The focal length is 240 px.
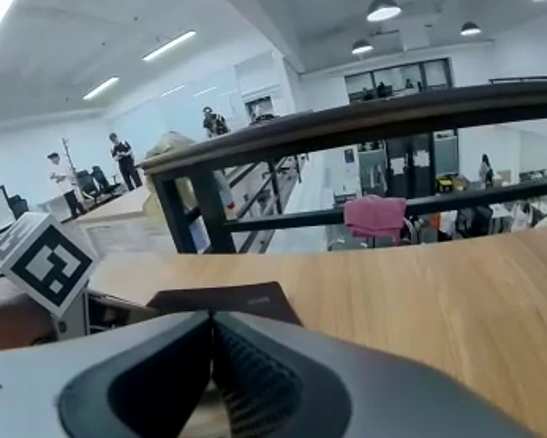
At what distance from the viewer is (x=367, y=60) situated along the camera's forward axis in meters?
5.062

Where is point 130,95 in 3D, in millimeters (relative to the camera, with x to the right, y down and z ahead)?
(-3456, -3111, 4765)

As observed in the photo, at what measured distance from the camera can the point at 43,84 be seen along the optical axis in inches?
128.12

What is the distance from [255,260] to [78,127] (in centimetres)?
668.1

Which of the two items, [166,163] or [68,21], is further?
[68,21]

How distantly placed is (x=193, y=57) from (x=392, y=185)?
569.4 cm

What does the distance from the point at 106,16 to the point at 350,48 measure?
16.882 feet

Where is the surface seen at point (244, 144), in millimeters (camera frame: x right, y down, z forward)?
(-64, -172, 535)

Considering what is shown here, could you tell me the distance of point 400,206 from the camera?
0.533 m

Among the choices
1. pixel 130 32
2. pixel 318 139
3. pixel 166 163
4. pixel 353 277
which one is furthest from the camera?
pixel 130 32

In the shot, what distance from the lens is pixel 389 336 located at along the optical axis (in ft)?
0.967

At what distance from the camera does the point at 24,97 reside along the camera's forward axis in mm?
3085

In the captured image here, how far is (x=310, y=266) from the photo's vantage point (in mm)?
466

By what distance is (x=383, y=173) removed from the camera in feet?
19.890

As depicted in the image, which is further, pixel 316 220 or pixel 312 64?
pixel 312 64

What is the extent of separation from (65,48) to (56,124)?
217.1cm

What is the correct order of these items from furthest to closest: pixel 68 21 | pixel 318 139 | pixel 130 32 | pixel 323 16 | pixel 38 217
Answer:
pixel 323 16
pixel 130 32
pixel 68 21
pixel 318 139
pixel 38 217

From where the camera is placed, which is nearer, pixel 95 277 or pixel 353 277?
pixel 353 277

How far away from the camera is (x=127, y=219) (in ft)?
3.744

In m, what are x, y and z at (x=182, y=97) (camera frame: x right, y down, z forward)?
(-1.933, -2.734, 4.638)

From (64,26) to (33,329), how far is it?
15.873 feet

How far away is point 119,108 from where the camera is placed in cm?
487.7

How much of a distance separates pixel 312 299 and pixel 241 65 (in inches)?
202.40
